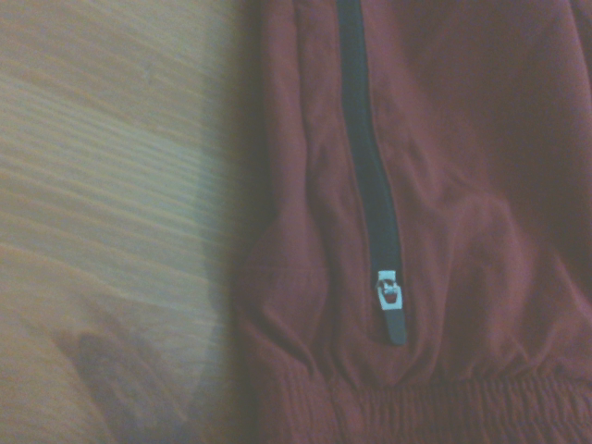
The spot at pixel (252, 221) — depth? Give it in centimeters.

16.9 centimeters

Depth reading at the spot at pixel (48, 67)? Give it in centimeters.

14.7 centimeters

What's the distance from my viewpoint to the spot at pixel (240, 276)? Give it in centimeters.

15.9 centimeters

